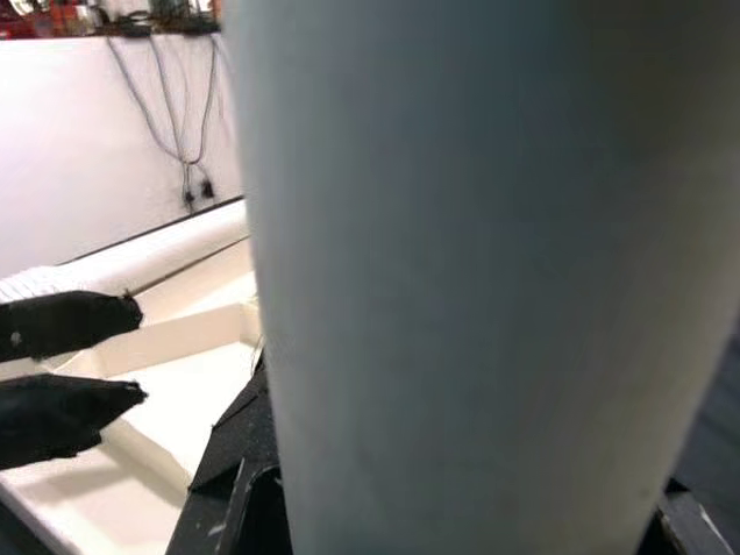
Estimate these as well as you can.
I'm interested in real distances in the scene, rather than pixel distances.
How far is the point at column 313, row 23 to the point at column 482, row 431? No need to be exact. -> 0.04 meters
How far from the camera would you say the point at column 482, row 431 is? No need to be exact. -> 0.05 meters
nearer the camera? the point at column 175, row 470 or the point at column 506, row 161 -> the point at column 506, row 161
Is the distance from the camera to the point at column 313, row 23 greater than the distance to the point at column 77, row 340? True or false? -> false
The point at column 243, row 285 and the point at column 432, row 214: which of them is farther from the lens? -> the point at column 243, row 285
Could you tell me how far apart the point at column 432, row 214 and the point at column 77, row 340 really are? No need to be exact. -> 0.22 meters
